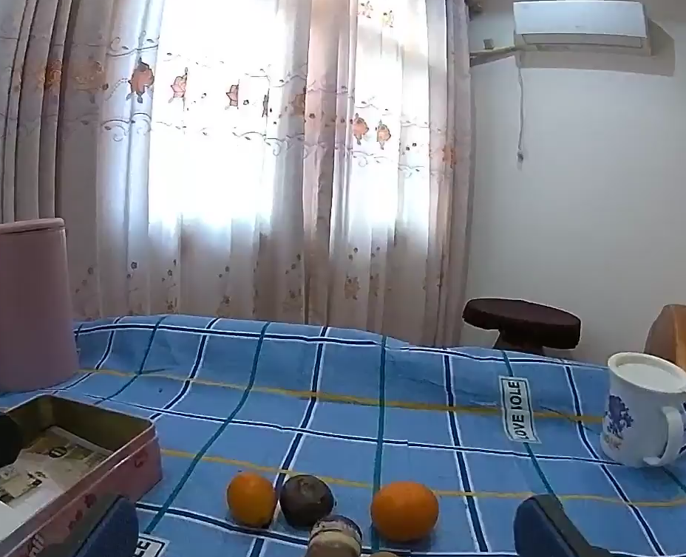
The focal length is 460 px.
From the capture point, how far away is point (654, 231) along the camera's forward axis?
201.9cm

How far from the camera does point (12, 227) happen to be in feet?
1.456

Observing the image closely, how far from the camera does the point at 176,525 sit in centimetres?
26.3

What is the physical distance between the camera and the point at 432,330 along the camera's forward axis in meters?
2.461

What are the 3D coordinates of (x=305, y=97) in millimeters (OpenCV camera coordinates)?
(-125, -655, 1533)

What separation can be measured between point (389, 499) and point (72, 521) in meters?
0.213

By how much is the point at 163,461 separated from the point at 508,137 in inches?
104.90

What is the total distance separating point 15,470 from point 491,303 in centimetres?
220.6

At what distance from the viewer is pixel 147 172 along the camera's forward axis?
1.176 m

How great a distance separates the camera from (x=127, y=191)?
1161 mm

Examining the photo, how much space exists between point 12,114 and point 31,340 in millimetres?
752

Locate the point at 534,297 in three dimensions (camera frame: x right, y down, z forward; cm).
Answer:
(110.4, 7.5, 247.2)

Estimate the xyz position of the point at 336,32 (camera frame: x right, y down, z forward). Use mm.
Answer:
(-15, -1017, 1661)

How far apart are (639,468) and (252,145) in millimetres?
1438

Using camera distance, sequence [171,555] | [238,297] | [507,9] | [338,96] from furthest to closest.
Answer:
[507,9] > [338,96] > [238,297] > [171,555]

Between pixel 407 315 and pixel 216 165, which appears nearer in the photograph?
pixel 216 165

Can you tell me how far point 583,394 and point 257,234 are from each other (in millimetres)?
1270

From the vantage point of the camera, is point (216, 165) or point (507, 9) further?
point (507, 9)

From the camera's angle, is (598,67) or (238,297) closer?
(238,297)

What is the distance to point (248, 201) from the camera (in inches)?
59.41

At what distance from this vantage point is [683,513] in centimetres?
27.4

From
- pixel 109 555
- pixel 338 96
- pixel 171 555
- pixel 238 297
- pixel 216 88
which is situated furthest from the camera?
pixel 338 96

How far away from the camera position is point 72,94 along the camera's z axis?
99.1cm
